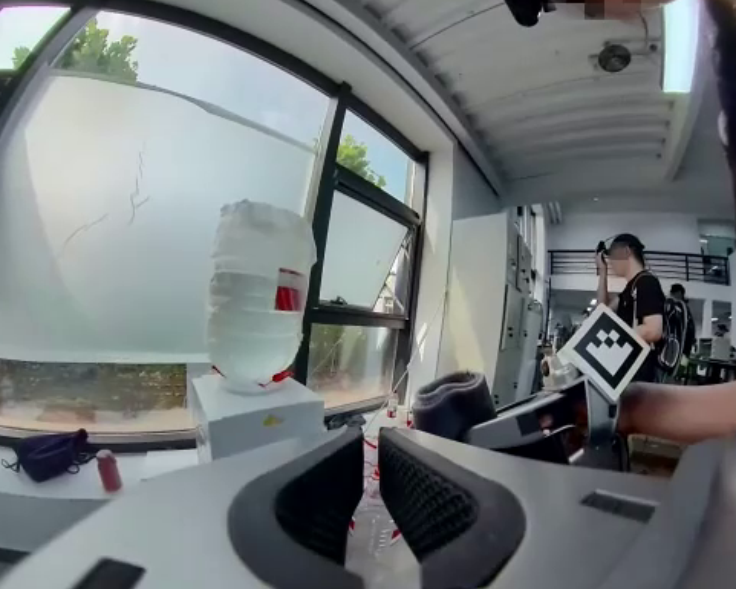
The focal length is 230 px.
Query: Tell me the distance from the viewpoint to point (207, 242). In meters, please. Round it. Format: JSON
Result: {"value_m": 0.9}
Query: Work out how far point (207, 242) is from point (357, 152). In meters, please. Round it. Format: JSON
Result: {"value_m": 1.2}
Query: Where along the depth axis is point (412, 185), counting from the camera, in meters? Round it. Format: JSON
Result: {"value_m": 1.9}
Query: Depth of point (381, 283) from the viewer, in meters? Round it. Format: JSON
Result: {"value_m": 1.7}
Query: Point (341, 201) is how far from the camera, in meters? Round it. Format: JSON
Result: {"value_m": 1.4}
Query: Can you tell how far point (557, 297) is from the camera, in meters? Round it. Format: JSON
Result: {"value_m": 5.0}
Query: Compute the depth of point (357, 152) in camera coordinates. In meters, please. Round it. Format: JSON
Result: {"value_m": 1.5}
